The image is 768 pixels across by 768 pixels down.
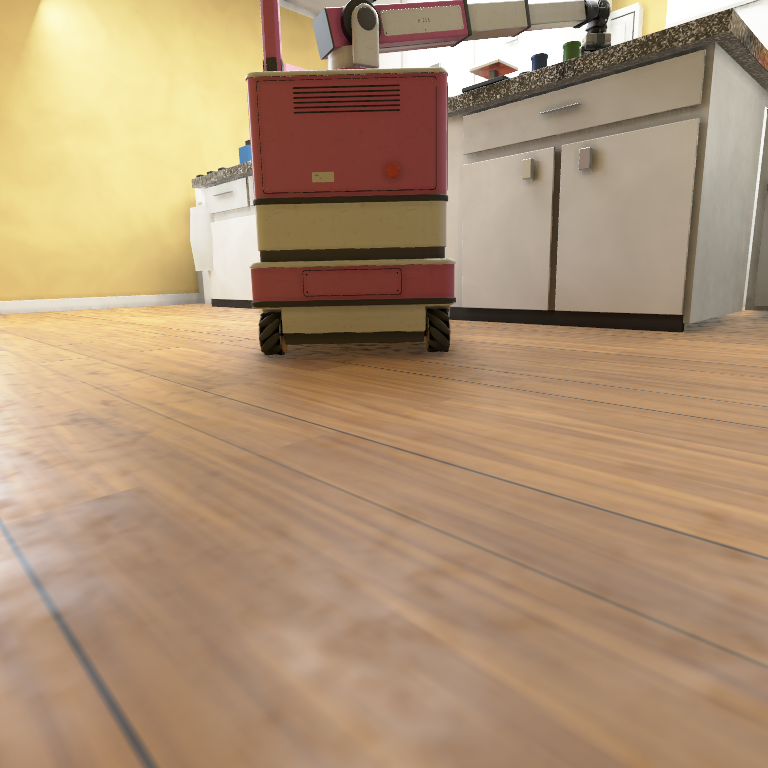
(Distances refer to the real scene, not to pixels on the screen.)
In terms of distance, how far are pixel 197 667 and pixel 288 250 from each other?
1.20m

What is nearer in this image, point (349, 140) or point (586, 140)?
point (349, 140)

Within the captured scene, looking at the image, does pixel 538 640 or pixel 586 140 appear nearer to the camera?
pixel 538 640

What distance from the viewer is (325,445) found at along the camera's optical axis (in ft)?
2.23

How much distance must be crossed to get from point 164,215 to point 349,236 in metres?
3.60

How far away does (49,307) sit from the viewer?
3868mm

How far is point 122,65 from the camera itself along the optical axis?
4015 millimetres

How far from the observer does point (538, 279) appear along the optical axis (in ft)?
6.88

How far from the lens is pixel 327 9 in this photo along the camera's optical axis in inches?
58.74

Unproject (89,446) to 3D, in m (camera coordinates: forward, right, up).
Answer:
(0.697, -0.385, -0.082)

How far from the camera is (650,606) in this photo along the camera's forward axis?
1.118 ft

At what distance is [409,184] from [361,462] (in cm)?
93.0

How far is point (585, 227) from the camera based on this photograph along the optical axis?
1932 millimetres

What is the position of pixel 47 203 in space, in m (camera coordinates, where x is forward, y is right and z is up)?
(3.795, -2.394, 1.284)

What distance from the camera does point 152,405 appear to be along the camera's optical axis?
91.7cm

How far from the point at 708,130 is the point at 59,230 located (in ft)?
13.24

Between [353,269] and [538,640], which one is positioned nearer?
[538,640]

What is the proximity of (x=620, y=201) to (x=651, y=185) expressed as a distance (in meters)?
0.11

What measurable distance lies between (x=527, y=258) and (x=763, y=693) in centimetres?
199.6

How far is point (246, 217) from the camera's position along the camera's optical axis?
352.7 cm

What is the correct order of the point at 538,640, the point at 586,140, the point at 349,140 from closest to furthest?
the point at 538,640 < the point at 349,140 < the point at 586,140

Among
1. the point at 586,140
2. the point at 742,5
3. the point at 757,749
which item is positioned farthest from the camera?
the point at 742,5

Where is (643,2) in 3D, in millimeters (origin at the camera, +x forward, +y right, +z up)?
(3987, 1940, 2852)
